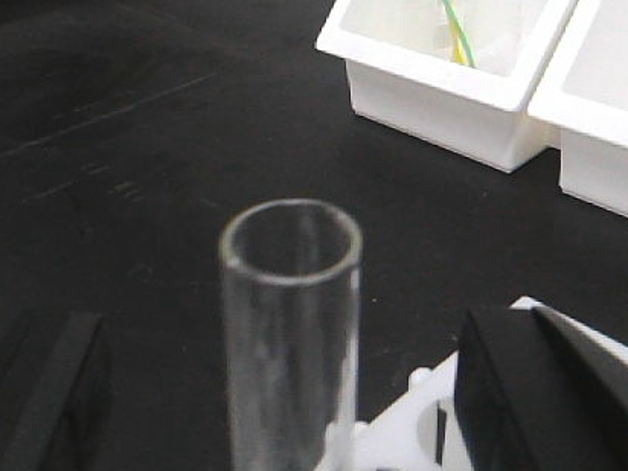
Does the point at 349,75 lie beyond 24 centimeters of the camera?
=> Yes
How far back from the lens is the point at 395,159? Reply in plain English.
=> It's roughly 51.6 centimeters from the lens.
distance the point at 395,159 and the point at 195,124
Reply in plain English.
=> Close to 16.0 centimeters.
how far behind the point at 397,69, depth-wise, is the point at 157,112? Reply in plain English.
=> The point at 157,112 sits 13.6 centimeters further back.
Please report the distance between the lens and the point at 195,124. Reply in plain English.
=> Looks like 57.3 centimeters.
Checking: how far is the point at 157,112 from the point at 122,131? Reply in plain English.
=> It's about 4.2 centimeters.
